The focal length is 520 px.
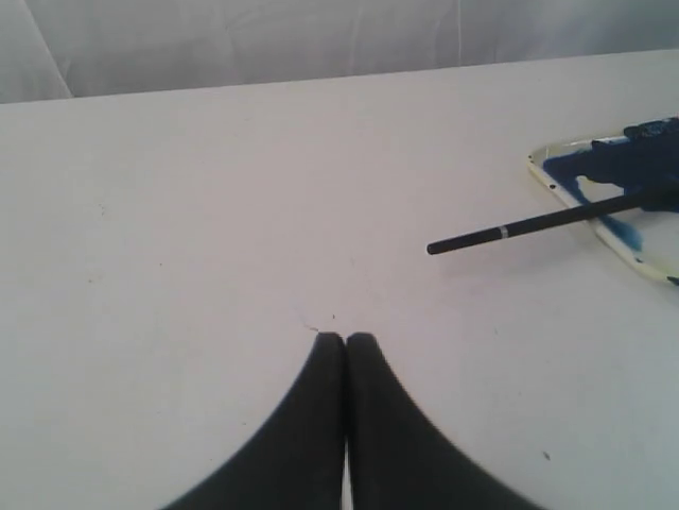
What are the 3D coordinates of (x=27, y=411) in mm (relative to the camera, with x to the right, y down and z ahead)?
(-182, 105, 308)

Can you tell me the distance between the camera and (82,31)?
0.74 m

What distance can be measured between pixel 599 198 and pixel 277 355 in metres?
0.28

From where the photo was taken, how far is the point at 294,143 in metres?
0.55

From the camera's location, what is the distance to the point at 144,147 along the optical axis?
58.2 centimetres

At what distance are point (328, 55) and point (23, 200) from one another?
0.44m

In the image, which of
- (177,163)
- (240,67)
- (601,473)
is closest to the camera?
(601,473)

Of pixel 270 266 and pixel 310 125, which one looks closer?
pixel 270 266

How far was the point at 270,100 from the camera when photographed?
658 millimetres

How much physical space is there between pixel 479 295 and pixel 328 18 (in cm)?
51.2

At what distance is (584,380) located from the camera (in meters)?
0.30

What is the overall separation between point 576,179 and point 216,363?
32.7 cm

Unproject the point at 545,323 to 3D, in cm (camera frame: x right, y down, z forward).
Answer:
(13.0, 5.8, 33.0)

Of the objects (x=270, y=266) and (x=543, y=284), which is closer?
(x=543, y=284)

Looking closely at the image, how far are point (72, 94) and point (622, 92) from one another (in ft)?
2.47

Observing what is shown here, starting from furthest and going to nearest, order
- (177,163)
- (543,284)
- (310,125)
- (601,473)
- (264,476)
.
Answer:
1. (310,125)
2. (177,163)
3. (543,284)
4. (601,473)
5. (264,476)

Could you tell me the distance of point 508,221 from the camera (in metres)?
0.41

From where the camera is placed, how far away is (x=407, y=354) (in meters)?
0.32

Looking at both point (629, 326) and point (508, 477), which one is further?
point (629, 326)

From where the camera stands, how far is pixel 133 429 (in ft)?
0.96

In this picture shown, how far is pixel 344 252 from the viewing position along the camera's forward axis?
0.40 metres

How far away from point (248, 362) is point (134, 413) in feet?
0.23

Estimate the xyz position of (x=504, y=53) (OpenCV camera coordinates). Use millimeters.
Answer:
(240, -255, 758)
